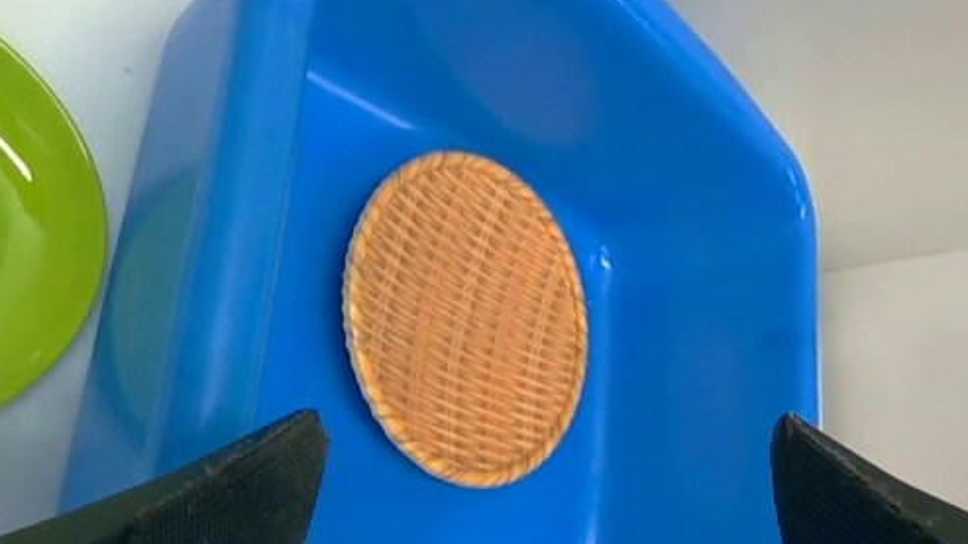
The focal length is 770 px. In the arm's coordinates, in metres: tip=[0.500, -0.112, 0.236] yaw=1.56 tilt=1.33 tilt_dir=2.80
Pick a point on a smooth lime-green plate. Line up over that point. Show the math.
Smooth lime-green plate: pixel (26, 213)
Going straight down, the gripper lands at: (81, 483)
Offset right in the image ~ -0.038 m
Offset up in the image ~ 0.088 m
Image right, in the arm's axes = (cos(yaw), sin(yaw)) = (cos(1.56), sin(1.56)) = (0.011, 1.000)
Image up, in the arm's axes = (-sin(yaw), cos(yaw)) = (-1.000, 0.011)
Move = offset right * image right + offset up * image up = -0.038 * (0.011, 1.000) + 0.088 * (-1.000, 0.011) = (-0.088, -0.037) m
Target = tip + move = (0.500, -0.112) + (-0.088, -0.037) = (0.412, -0.149) m
Length of the move = sqrt((-0.088)**2 + (-0.037)**2) = 0.095 m
Lined up before moving (within 0.02 m)? 0.095 >= 0.02, so no
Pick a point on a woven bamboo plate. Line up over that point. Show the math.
Woven bamboo plate: pixel (462, 287)
Going straight down, the gripper lands at: (81, 483)
Offset right in the image ~ 0.161 m
Offset up in the image ~ 0.116 m
Image right, in the arm's axes = (cos(yaw), sin(yaw)) = (cos(1.56), sin(1.56)) = (0.011, 1.000)
Image up, in the arm's axes = (-sin(yaw), cos(yaw)) = (-1.000, 0.011)
Move = offset right * image right + offset up * image up = 0.161 * (0.011, 1.000) + 0.116 * (-1.000, 0.011) = (-0.114, 0.162) m
Target = tip + move = (0.500, -0.112) + (-0.114, 0.162) = (0.386, 0.050) m
Length of the move = sqrt((-0.114)**2 + 0.162**2) = 0.198 m
Lined up before moving (within 0.02 m)? 0.198 >= 0.02, so no
